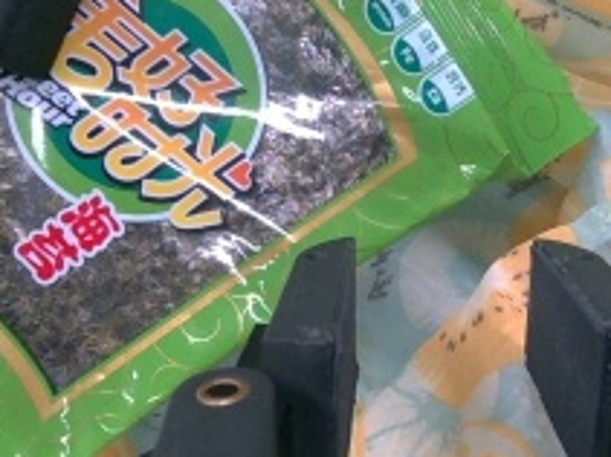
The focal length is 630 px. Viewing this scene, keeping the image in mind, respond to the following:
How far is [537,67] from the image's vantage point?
13.3 centimetres

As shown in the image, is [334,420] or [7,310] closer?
[334,420]

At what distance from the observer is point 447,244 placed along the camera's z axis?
0.174 meters

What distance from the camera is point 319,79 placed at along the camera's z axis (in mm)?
136

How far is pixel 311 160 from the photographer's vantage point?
0.137 meters

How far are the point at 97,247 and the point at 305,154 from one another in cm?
4.7

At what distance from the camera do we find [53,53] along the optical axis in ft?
0.434

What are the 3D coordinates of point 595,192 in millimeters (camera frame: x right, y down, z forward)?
(71, -9, 147)

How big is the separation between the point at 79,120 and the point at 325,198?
52mm

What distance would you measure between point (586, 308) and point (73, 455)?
4.40 inches

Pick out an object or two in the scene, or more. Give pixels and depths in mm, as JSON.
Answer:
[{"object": "green seaweed packet", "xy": [137, 140], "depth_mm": 136}]

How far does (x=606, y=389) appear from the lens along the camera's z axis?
65mm

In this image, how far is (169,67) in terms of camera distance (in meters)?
0.135

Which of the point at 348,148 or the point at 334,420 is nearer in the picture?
the point at 334,420

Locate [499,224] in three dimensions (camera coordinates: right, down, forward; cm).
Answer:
(5.6, -0.1, 17.4)

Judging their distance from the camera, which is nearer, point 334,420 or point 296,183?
point 334,420

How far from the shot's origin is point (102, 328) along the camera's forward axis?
0.139 m
